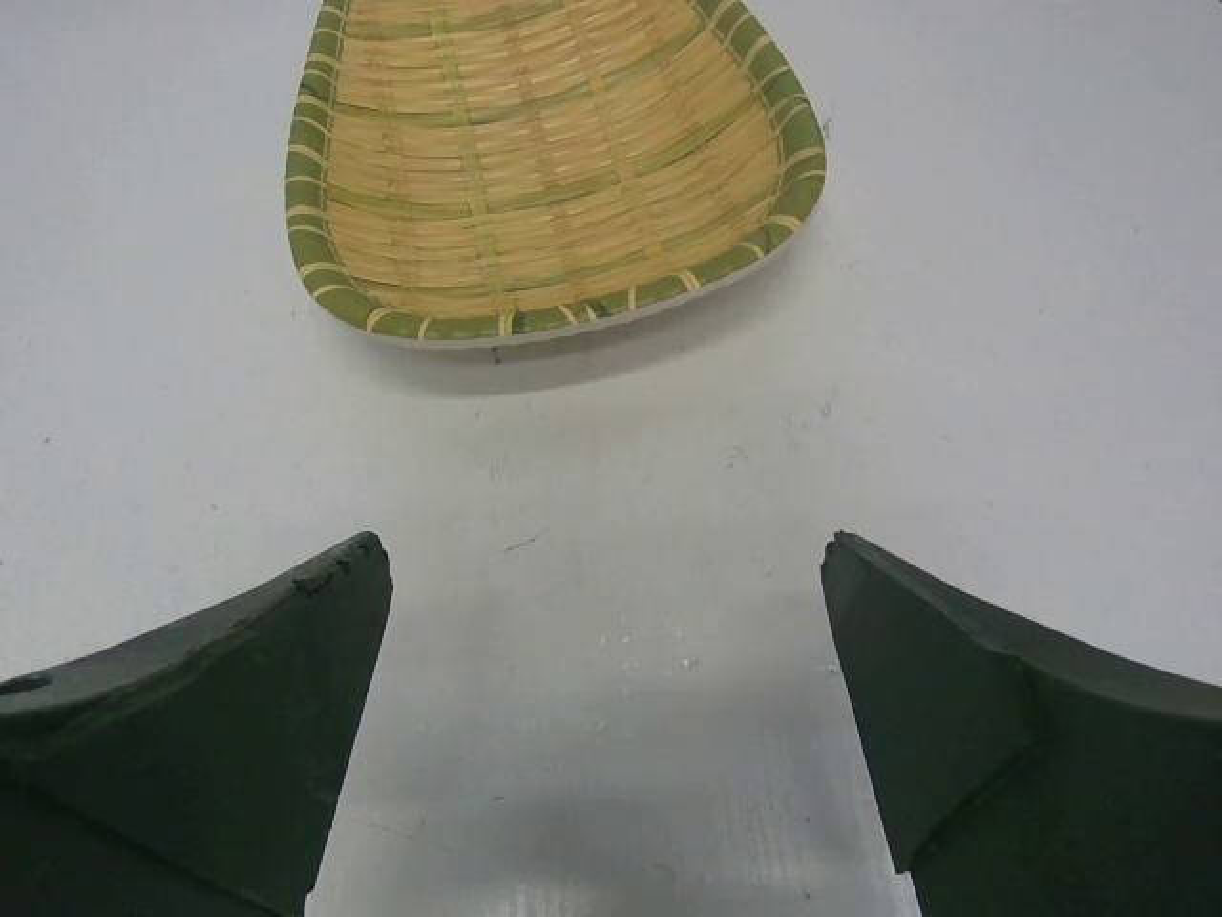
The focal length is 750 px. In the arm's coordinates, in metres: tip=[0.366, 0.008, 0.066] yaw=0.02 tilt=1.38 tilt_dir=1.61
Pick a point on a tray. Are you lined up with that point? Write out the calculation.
Tray: pixel (556, 161)
Where the gripper would land if lowered straight down: (629, 626)
Offset right in the picture ~ -0.025 m
Offset up in the picture ~ 0.169 m
Picture right, in the arm's axes = (cos(yaw), sin(yaw)) = (cos(0.02), sin(0.02)) = (1.000, 0.020)
Picture up, in the arm's axes = (-sin(yaw), cos(yaw)) = (-0.020, 1.000)
Move = offset right * picture right + offset up * picture up = -0.025 * (1.000, 0.020) + 0.169 * (-0.020, 1.000) = (-0.028, 0.169) m
Target = tip + move = (0.366, 0.008) + (-0.028, 0.169) = (0.338, 0.177) m
Distance to move = sqrt((-0.028)**2 + 0.169**2) = 0.171 m
Lined up (within 0.02 m)? 0.171 >= 0.02, so no
